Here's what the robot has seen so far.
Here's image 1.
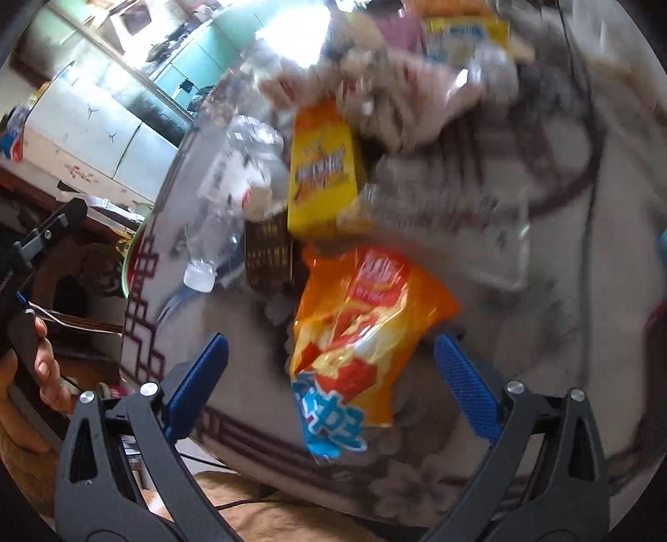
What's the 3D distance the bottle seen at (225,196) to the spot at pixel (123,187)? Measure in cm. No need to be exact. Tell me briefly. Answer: That's roughly 172 centimetres.
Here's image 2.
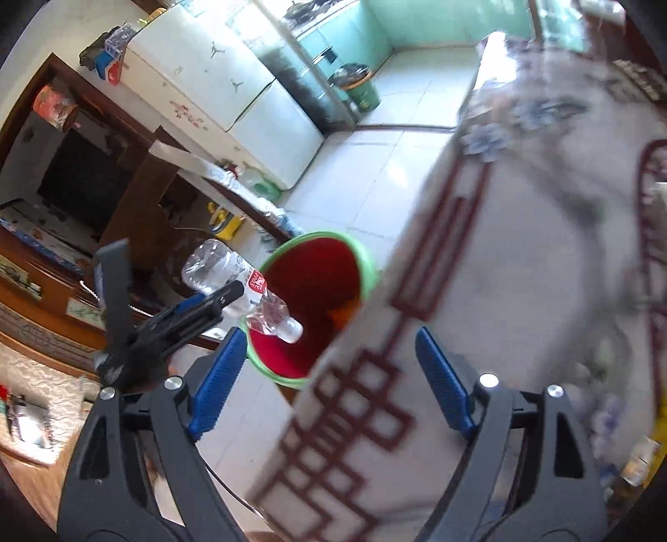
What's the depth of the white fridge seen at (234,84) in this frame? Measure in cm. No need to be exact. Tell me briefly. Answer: Roughly 111 centimetres from the viewpoint.
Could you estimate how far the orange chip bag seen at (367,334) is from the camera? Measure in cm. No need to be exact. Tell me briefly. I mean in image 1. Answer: 13 centimetres or so.
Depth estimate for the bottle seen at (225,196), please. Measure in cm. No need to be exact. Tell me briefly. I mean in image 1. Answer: 21 centimetres from the camera.
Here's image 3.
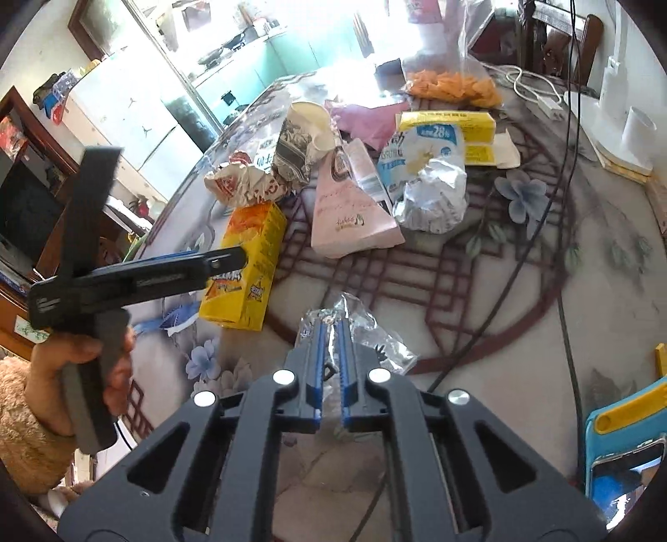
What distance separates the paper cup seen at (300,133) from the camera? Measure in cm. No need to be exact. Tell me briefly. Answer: Maybe 24 centimetres.
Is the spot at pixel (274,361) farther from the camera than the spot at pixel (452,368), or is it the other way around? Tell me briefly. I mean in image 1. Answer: the spot at pixel (274,361)
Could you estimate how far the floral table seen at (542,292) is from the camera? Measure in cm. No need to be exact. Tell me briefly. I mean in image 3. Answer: The depth is 16 centimetres.
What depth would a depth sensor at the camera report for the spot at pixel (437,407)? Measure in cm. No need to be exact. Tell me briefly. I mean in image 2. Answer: I'd say 16 centimetres.
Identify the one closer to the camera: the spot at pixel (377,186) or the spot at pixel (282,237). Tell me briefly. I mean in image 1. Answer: It looks like the spot at pixel (377,186) is nearer.
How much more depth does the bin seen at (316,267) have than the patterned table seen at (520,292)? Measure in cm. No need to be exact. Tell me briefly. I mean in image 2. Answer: Something like 32 centimetres.
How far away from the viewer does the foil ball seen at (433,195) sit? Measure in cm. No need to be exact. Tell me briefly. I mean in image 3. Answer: That's 19 centimetres.
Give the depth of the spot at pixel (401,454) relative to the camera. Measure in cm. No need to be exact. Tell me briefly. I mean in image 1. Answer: I'd estimate 14 centimetres.
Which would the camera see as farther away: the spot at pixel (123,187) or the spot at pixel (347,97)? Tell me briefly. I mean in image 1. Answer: Looks like the spot at pixel (123,187).
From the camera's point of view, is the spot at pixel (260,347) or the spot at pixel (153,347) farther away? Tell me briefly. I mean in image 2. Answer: The spot at pixel (260,347) is farther.
